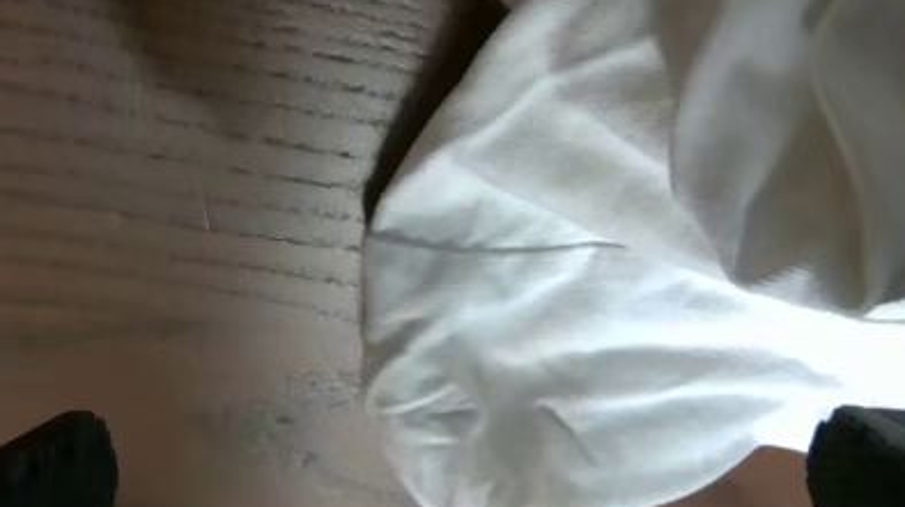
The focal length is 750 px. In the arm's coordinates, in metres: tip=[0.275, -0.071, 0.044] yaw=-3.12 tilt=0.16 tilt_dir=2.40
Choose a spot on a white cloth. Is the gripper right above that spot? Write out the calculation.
White cloth: pixel (814, 122)
Going straight down, the gripper lands at: (430, 240)
Gap right in the picture ≈ 0.044 m
Gap up in the picture ≈ 0.039 m
Picture right, in the arm's axes = (cos(yaw), sin(yaw)) = (cos(-3.12), sin(-3.12)) = (-1.000, -0.022)
Picture up, in the arm's axes = (-sin(yaw), cos(yaw)) = (0.022, -1.000)
Move = gap right * picture right + gap up * picture up = 0.044 * (-1.000, -0.022) + 0.039 * (0.022, -1.000) = (-0.043, -0.040) m
Target = tip + move = (0.275, -0.071) + (-0.043, -0.040) = (0.232, -0.111) m
Distance to move = sqrt((-0.043)^2 + (-0.040)^2) = 0.059 m
Lined up (within 0.02 m)? 0.059 >= 0.02, so no
